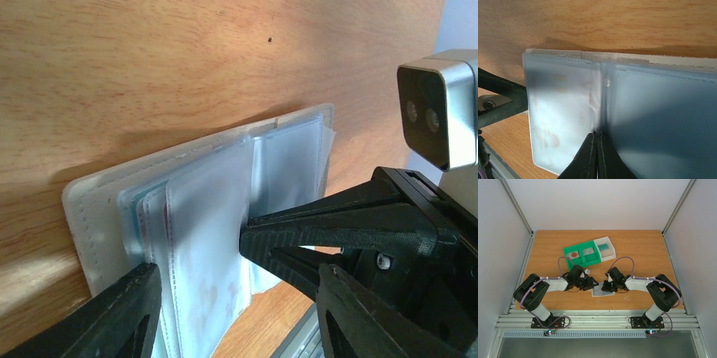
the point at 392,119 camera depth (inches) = 15
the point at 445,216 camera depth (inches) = 5
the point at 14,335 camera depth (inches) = 3
